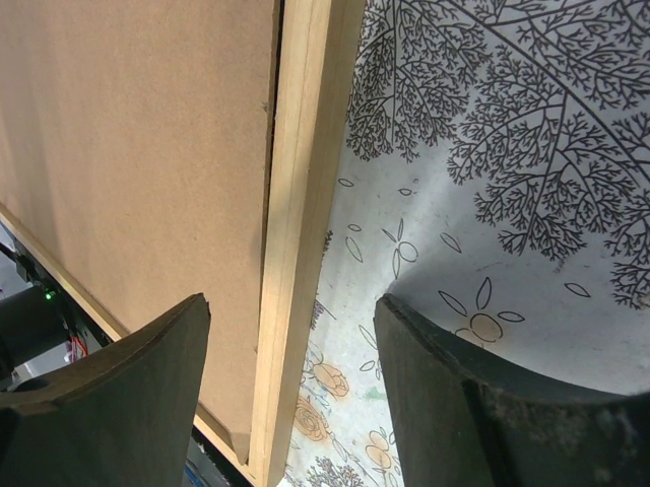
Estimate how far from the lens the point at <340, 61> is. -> 12.2 centimetres
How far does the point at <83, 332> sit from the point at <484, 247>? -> 39.7 centimetres
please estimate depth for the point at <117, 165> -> 22.6 centimetres
